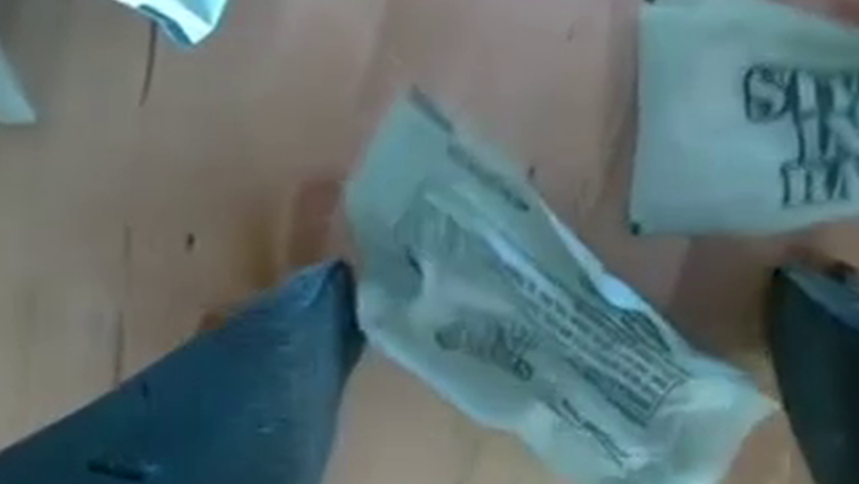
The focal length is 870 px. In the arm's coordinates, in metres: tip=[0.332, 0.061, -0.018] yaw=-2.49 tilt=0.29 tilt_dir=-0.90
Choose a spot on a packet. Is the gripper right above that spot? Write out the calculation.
Packet: pixel (498, 309)
Going straight down, the gripper lands at: (570, 298)
Error right in the image: about -0.009 m
Error up in the image: about 0.001 m
Image right, in the arm's axes = (cos(yaw), sin(yaw)) = (cos(-2.49), sin(-2.49)) = (-0.795, -0.606)
Image up, in the arm's axes = (-sin(yaw), cos(yaw)) = (0.606, -0.795)
Move = error right * image right + error up * image up = -0.009 * (-0.795, -0.606) + 0.001 * (0.606, -0.795) = (0.008, 0.005) m
Target = tip + move = (0.332, 0.061) + (0.008, 0.005) = (0.340, 0.066) m
Distance to move = sqrt(0.008^2 + 0.005^2) = 0.009 m
Lined up (within 0.02 m)? 0.009 < 0.02, so yes
